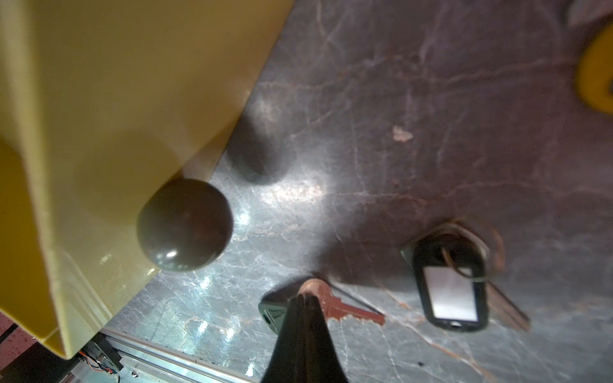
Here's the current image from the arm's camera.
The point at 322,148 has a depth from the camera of 3.0 inches.
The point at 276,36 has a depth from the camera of 2.6 inches.
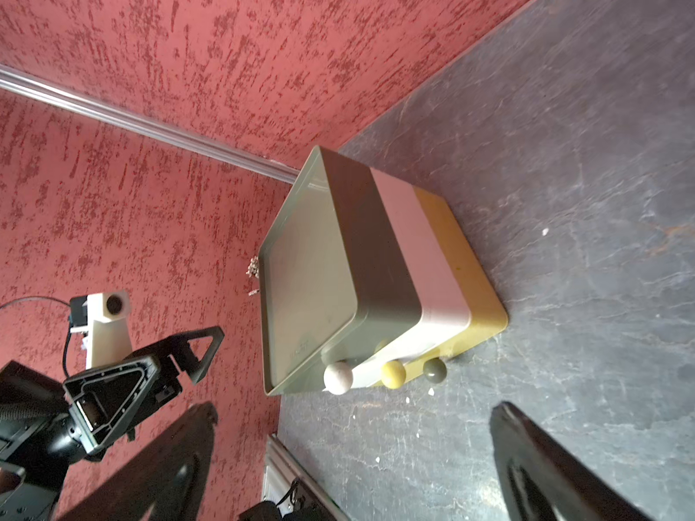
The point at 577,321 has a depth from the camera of 11.2 inches.
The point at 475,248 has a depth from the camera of 15.1 inches.
